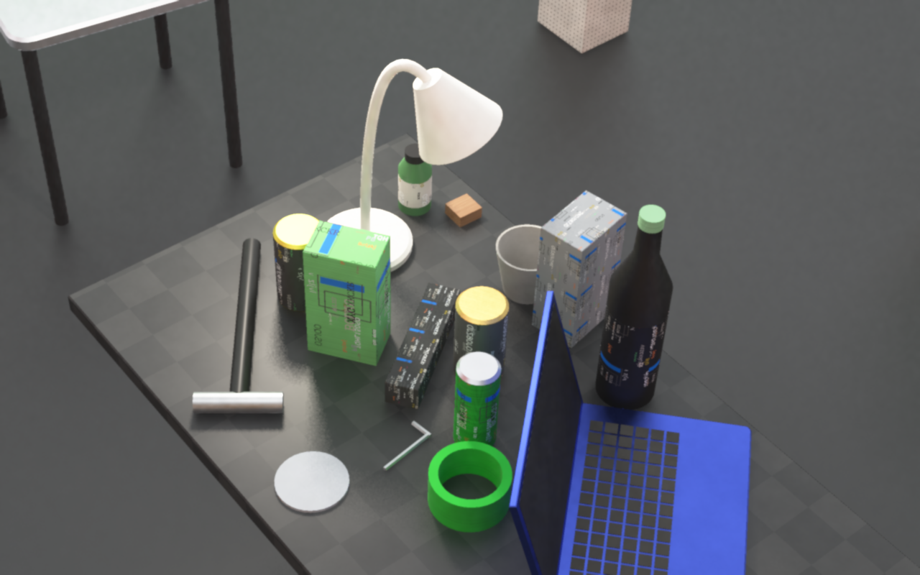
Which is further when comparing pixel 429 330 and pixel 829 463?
pixel 829 463

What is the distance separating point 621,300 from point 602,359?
0.121 metres

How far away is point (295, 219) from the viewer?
206.6 cm

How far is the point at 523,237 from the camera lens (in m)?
2.150

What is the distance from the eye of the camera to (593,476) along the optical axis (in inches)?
75.70

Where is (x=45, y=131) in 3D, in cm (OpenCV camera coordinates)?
(-78.6, -29.6, 303.3)

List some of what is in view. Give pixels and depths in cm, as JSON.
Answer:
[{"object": "can", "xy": [476, 398], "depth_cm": 188.1}]

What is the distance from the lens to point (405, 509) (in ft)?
6.218

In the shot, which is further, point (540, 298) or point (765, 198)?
point (765, 198)

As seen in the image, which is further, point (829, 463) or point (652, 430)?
point (829, 463)

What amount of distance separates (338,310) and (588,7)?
1757 mm

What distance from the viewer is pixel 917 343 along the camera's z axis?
120.04 inches

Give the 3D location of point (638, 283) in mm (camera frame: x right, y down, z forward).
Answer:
(209, -5, 1874)

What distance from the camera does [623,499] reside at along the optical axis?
1.901 meters

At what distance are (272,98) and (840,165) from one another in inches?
48.79

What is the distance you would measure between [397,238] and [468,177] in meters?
1.163

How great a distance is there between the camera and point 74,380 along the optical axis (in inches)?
114.82

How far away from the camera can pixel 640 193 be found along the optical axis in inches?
131.04
